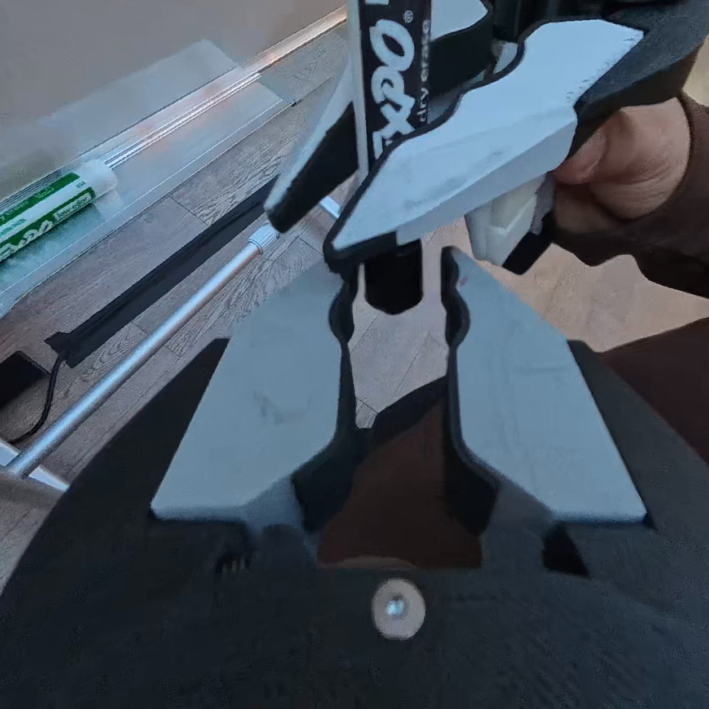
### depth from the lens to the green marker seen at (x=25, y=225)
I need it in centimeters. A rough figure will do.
25

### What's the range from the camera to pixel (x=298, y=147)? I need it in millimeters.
107

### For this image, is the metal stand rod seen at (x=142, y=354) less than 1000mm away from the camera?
yes

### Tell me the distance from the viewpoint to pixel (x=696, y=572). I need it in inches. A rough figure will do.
2

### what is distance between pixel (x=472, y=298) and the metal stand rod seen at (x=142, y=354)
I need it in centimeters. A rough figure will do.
62

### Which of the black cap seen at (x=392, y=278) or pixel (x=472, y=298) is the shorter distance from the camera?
pixel (x=472, y=298)

